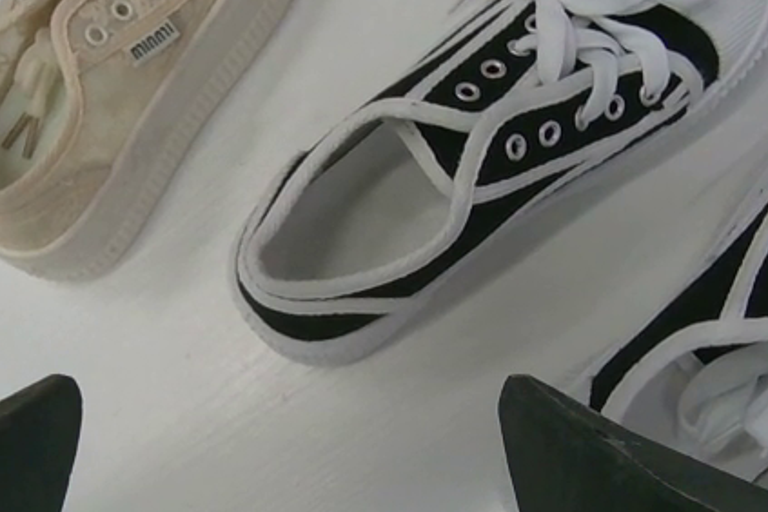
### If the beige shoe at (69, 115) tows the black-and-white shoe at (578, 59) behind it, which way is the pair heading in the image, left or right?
left

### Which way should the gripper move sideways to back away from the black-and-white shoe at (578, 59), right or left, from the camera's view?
left

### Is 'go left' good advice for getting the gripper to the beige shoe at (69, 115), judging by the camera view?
yes

